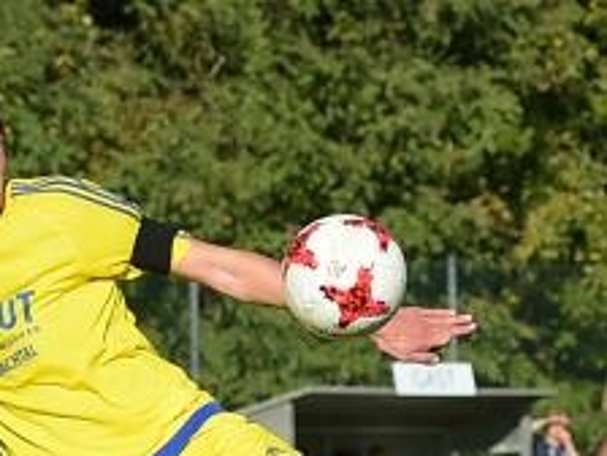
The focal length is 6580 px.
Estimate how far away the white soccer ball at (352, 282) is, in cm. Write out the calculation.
Edges: (283, 274), (407, 274)
Physical size: about 30.3 cm
Size in pixels = 407 - 283 = 124 px
Distance = focal length * physical size / size in pixels = 6580 * 30.3 / 124 = 1607.9 cm
